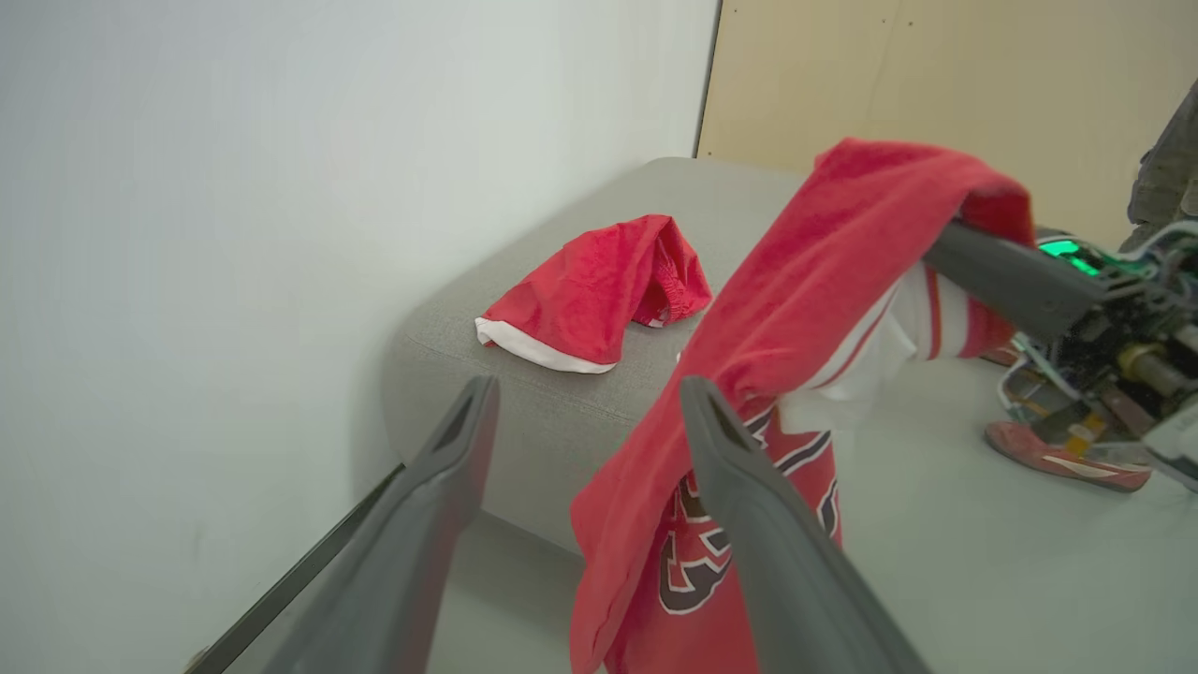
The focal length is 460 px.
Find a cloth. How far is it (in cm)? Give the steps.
Position in the image: (621, 277)
Opposite edges: (516, 354), (686, 242)
Apparent size = sqrt((686 - 516)^2 + (354 - 242)^2) = 204 px
Actual size: about 21.3 cm
Distance from the camera = focal length * actual size / apparent size = 460 * 21.3 / 204 = 48.0 cm
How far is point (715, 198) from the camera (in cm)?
97.8
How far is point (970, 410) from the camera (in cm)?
100.9
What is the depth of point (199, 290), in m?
0.40
